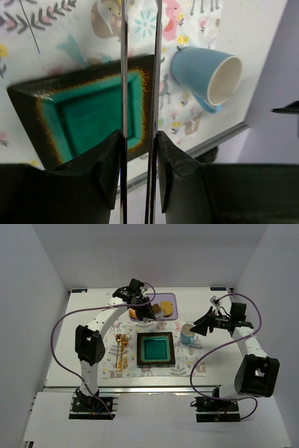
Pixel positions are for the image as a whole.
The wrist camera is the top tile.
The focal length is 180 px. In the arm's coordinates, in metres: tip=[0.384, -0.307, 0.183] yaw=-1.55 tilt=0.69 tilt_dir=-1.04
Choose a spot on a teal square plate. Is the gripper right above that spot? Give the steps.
Teal square plate: at (20, 108)
Going straight down, the gripper lands at: (139, 134)
Gap right in the picture ≈ -0.077 m
Gap up in the picture ≈ -0.017 m (measured parallel to the ground, though from here the point appears above the landing spot)
Picture right, in the arm's axes = (cos(yaw), sin(yaw)) = (cos(-1.55), sin(-1.55)) = (0.021, -1.000)
Picture up, in the arm's axes = (-sin(yaw), cos(yaw)) = (1.000, 0.021)
Move = gap right × picture right + gap up × picture up = -0.077 × (0.021, -1.000) + (-0.017) × (1.000, 0.021) = (-0.019, 0.077) m
Target = tip + move = (0.384, -0.307) + (-0.019, 0.077) = (0.365, -0.230) m
Length of the move = √((-0.019)² + 0.077²) = 0.079 m
Lined up (within 0.02 m)? 0.079 ≥ 0.02, so no
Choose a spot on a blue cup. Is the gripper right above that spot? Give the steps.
Blue cup: at (205, 74)
Going straight down, the gripper lands at: (139, 134)
Gap right in the picture ≈ 0.162 m
Gap up in the picture ≈ -0.004 m
Picture right, in the arm's axes = (cos(yaw), sin(yaw)) = (cos(-1.55), sin(-1.55)) = (0.021, -1.000)
Picture up, in the arm's axes = (-sin(yaw), cos(yaw)) = (1.000, 0.021)
Move = gap right × picture right + gap up × picture up = 0.162 × (0.021, -1.000) + (-0.004) × (1.000, 0.021) = (-0.001, -0.162) m
Target = tip + move = (0.384, -0.307) + (-0.001, -0.162) = (0.383, -0.469) m
Length of the move = √((-0.001)² + (-0.162)²) = 0.162 m
Lined up (within 0.02 m)? 0.162 ≥ 0.02, so no
